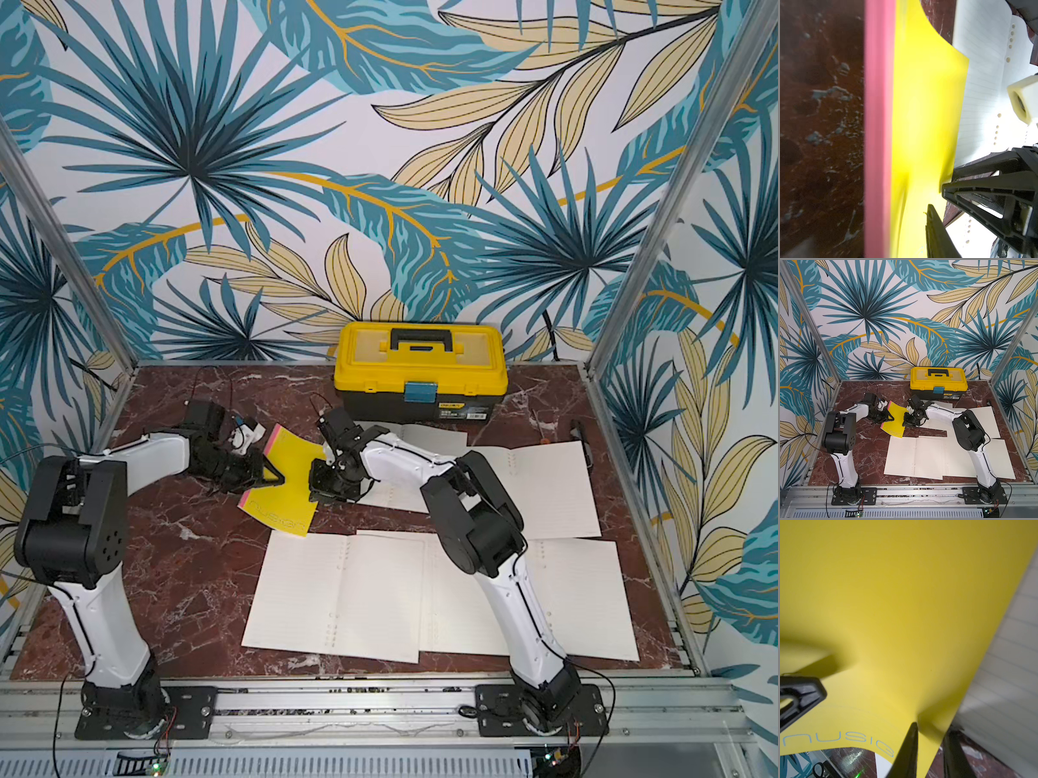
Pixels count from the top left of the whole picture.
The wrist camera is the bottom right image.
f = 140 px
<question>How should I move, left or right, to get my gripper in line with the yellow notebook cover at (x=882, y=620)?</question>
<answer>That's left.</answer>
